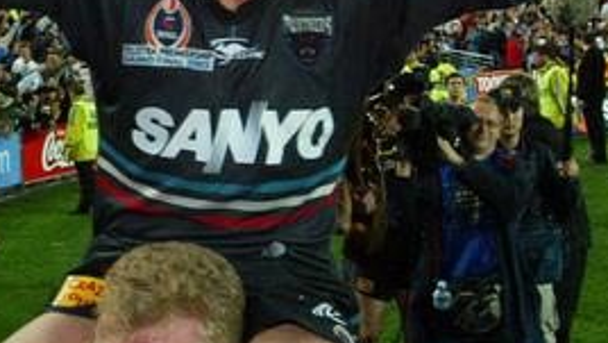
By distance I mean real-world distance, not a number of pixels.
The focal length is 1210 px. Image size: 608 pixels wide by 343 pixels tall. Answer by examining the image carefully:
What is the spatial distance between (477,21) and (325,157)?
1199 inches

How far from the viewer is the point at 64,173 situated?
885 inches

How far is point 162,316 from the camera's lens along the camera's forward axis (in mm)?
2959

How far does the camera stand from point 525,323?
7769mm

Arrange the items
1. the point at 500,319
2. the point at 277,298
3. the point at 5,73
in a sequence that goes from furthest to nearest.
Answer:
the point at 5,73 > the point at 500,319 > the point at 277,298

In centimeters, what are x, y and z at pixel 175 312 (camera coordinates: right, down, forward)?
(-31, 34, 297)

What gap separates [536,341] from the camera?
7.86 metres

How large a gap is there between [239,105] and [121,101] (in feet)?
1.18

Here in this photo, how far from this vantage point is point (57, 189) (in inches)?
834

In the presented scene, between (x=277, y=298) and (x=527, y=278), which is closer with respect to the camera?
(x=277, y=298)

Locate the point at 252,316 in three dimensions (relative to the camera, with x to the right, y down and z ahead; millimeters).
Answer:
(-138, 389, 3287)

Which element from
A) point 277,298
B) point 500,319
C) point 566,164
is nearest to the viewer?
point 277,298

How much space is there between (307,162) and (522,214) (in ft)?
16.5

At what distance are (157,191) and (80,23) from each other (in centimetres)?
54

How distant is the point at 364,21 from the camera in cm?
351

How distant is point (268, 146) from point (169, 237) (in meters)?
0.38

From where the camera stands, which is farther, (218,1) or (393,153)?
(393,153)

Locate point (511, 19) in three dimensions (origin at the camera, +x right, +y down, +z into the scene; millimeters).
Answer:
(5696, -4187, 33516)

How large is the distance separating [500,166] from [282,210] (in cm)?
467

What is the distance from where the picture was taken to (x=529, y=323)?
7842 millimetres

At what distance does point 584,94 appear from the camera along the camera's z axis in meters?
22.0

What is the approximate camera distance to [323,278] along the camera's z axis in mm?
3502
